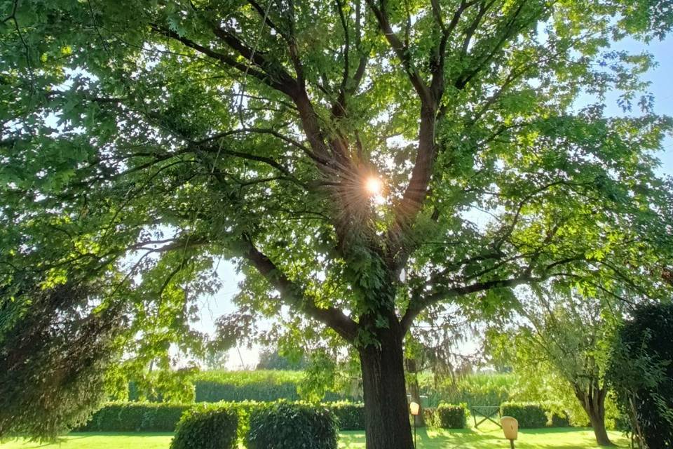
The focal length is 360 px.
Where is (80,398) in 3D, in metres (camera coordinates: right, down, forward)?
(-5.06, 3.44, 7.09)

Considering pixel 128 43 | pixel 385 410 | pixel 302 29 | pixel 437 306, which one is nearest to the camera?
pixel 128 43

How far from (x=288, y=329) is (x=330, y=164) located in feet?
13.0

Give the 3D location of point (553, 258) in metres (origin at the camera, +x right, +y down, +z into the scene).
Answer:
(3.42, 0.54, 5.65)

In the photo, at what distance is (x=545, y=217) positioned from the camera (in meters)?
7.21

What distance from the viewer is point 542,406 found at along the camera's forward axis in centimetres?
1683

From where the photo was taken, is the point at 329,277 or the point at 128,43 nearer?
the point at 128,43

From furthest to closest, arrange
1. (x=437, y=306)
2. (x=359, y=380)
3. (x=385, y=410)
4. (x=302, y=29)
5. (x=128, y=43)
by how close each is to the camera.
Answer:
(x=359, y=380) > (x=437, y=306) > (x=385, y=410) > (x=302, y=29) > (x=128, y=43)

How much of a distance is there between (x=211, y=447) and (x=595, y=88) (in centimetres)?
1106

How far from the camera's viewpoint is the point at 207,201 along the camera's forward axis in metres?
4.63

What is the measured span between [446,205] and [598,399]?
1158 centimetres

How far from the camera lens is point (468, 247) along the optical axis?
5.27 meters

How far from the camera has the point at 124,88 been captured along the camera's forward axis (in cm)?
371

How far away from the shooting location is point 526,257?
5711 mm

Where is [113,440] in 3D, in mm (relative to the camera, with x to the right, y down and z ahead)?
(-8869, 8618, 14305)

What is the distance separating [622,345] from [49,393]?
980 centimetres

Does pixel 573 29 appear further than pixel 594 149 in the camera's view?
Yes

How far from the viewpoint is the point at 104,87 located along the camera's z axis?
4.00 meters

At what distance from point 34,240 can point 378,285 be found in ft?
14.7

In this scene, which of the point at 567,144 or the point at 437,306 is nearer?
the point at 567,144

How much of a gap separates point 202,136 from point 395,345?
3.97 meters

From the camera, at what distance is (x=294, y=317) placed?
641 centimetres

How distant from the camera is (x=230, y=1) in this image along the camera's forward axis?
4227 mm
